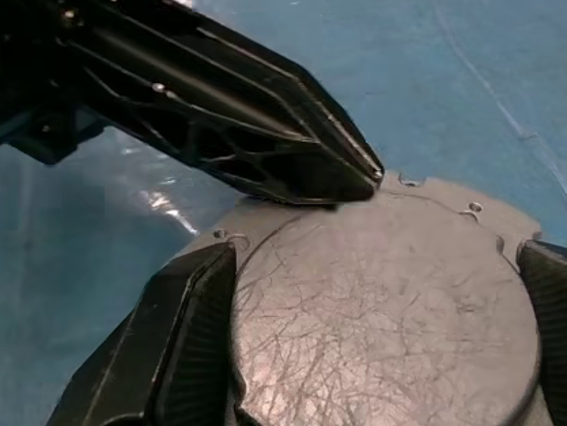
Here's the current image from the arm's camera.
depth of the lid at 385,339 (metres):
0.084
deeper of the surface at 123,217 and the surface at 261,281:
surface at 123,217
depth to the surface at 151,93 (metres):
0.107
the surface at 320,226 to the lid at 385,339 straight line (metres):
0.027
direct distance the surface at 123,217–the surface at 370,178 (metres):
0.093
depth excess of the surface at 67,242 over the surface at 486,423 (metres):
0.091
